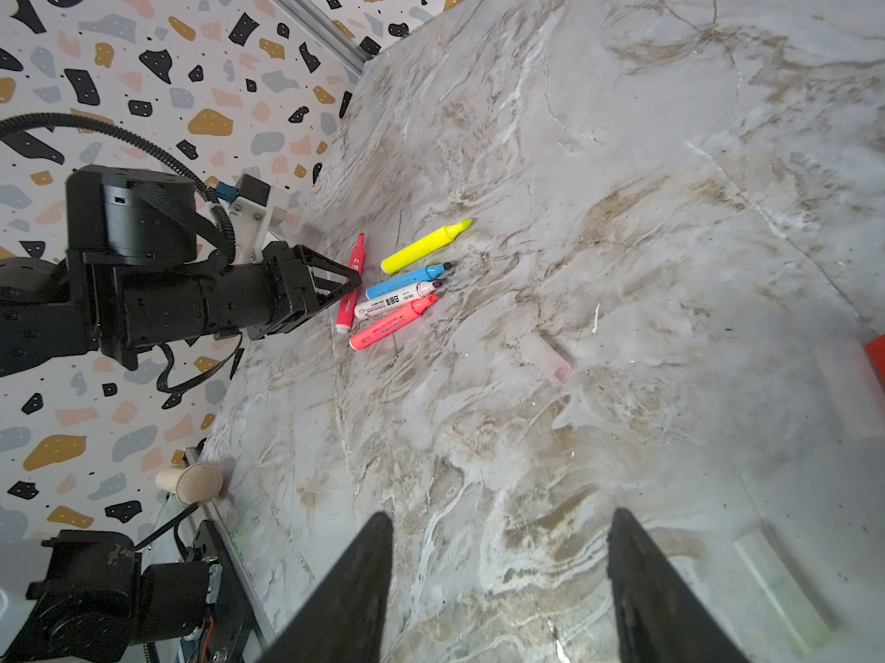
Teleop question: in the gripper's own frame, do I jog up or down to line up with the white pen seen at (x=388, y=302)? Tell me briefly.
It's down in the gripper's frame.

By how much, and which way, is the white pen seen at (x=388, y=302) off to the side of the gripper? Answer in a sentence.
Relative to the jaws, the side-to-side position of the white pen seen at (x=388, y=302) is 11.2cm left.

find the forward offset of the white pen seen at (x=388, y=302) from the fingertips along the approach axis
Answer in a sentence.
For the fingertips to be even with the white pen seen at (x=388, y=302), the arm must advance 28.4cm.

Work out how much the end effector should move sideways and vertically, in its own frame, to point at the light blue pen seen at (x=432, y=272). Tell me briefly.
You'd move 6.5cm left and 5.0cm down.

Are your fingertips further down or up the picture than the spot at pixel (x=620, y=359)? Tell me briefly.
In the picture, the fingertips appear further down.

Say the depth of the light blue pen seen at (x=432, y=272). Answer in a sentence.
The light blue pen seen at (x=432, y=272) has a depth from the camera of 36.1cm.

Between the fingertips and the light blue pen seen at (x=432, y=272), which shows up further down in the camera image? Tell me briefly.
In the camera image, the fingertips appear further down.

